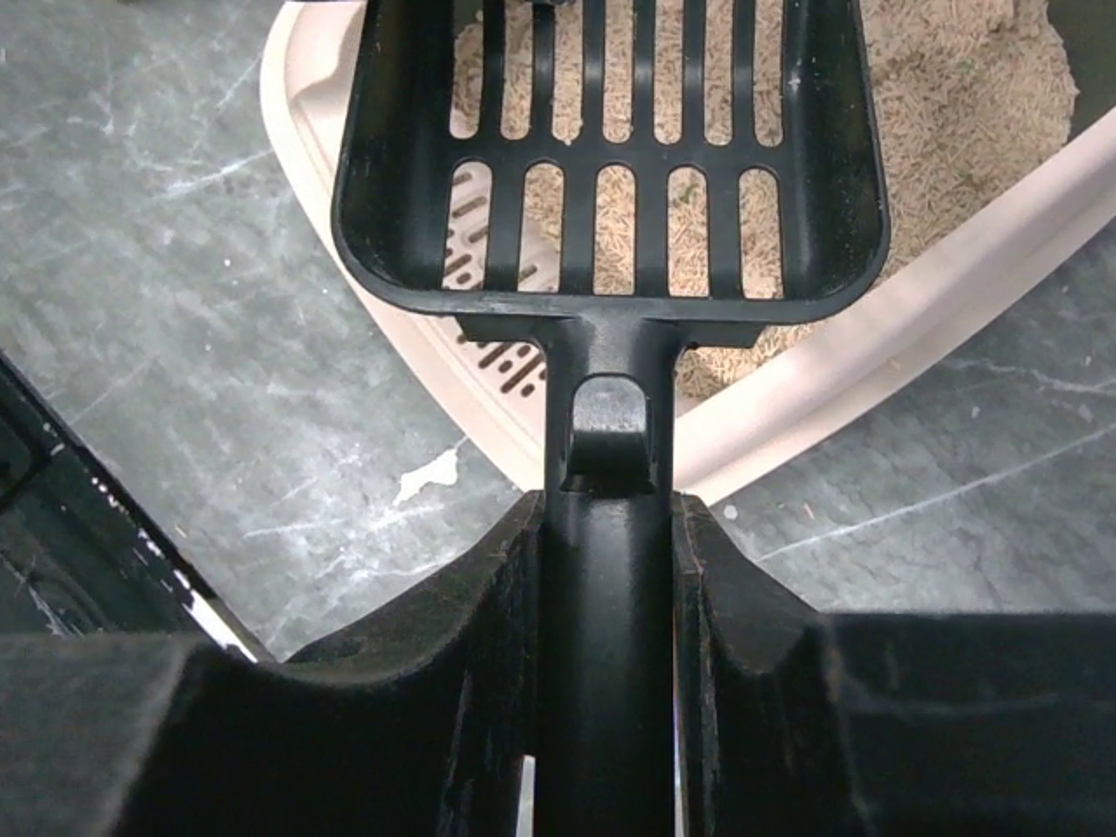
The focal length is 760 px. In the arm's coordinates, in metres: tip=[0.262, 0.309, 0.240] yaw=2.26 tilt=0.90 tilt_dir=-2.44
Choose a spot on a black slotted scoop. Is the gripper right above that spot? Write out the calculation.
Black slotted scoop: pixel (612, 339)
Going straight down, the gripper lands at: (615, 509)
Gap right in the picture: about 0.001 m
Gap up in the picture: about 0.031 m
Picture right, in the arm's axes = (cos(yaw), sin(yaw)) = (cos(2.26), sin(2.26)) = (-0.636, 0.772)
Picture up, in the arm's axes = (-sin(yaw), cos(yaw)) = (-0.772, -0.636)
Move = gap right * picture right + gap up * picture up = 0.001 * (-0.636, 0.772) + 0.031 * (-0.772, -0.636) = (-0.025, -0.019) m
Goal = tip + move = (0.262, 0.309) + (-0.025, -0.019) = (0.237, 0.290) m
Length of the move = sqrt((-0.025)^2 + (-0.019)^2) = 0.031 m
Lined up (within 0.02 m)? 0.031 >= 0.02, so no
